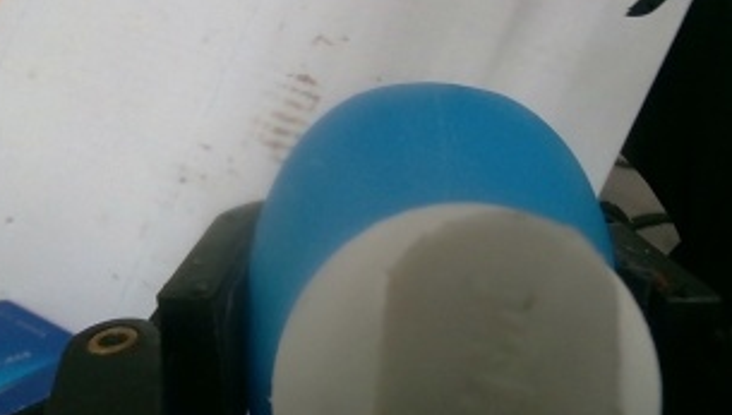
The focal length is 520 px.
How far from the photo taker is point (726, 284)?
0.461 m

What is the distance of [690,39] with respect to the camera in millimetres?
475

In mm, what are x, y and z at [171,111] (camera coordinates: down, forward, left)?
(-77, 411, 155)

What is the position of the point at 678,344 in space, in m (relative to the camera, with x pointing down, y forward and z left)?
(0.019, 0.072, -0.043)

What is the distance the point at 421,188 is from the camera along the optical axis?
6.7 centimetres

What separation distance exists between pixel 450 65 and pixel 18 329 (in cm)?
37.7

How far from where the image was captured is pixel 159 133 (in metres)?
0.411

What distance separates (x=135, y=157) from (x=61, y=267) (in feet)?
0.354

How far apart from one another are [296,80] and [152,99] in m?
0.118

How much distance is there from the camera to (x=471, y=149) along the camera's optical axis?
71 millimetres

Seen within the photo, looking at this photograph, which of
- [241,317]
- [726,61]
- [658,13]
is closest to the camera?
[241,317]

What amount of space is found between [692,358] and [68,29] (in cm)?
48.0

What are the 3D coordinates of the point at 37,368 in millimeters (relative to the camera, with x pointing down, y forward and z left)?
(107, 341, 219)

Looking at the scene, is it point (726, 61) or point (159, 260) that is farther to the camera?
point (726, 61)

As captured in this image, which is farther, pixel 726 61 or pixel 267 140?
pixel 726 61

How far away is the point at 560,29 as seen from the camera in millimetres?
395

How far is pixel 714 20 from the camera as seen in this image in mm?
477

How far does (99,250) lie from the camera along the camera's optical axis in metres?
0.411

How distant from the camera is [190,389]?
0.242 ft

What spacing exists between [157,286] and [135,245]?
0.037m

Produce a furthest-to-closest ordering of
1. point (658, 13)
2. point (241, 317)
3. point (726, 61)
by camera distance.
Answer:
point (726, 61) > point (658, 13) > point (241, 317)

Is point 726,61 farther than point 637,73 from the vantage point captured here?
Yes

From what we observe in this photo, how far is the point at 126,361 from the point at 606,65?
410 millimetres
